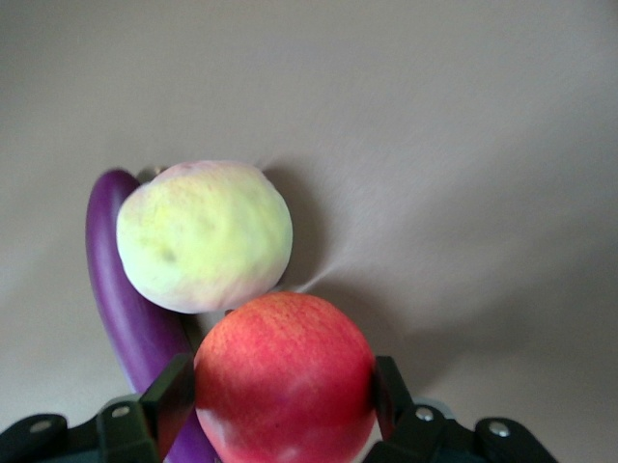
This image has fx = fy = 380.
Question: quick one: x, y, z of the apple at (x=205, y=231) from the camera in centimetres? axes x right, y down, z forward.
Answer: (-4.4, -0.1, 15.5)

